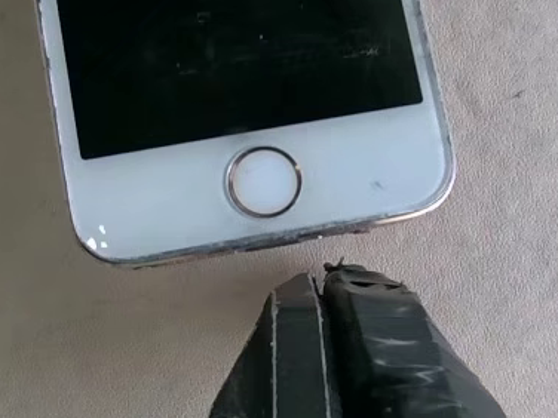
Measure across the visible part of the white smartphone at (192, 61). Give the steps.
Actual span ≈ 5.6 cm
Endpoints: (50, 84), (421, 25)
Apparent span = √((421 − 50)² + (84 − 25)²) = 376 px
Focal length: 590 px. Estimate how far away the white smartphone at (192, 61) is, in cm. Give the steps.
Distance from the camera = focal length × actual span ÷ apparent span = 590 × 5.6 ÷ 376 = 8.8 cm
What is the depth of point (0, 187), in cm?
9.9
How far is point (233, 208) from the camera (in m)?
0.086
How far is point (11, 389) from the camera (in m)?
0.103
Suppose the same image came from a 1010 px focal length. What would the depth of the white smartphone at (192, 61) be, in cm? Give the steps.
Distance from the camera = focal length × actual span ÷ apparent span = 1010 × 5.6 ÷ 376 = 15.0 cm
